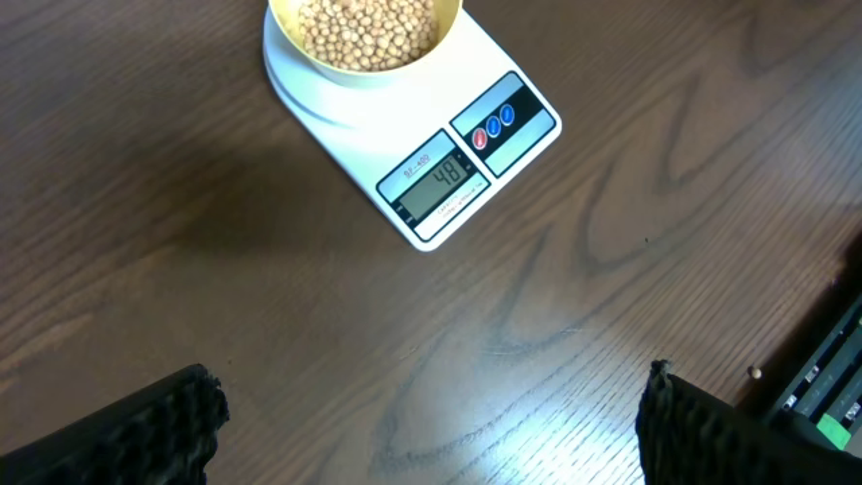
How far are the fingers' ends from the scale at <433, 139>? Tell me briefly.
About 9.9 inches.

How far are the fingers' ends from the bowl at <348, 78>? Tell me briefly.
About 8.9 inches.

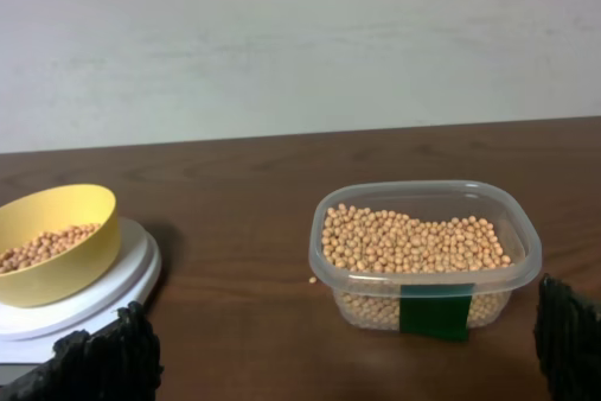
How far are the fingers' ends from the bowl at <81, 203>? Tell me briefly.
About 13.9 inches.

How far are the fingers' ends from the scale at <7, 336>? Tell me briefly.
About 12.6 inches.

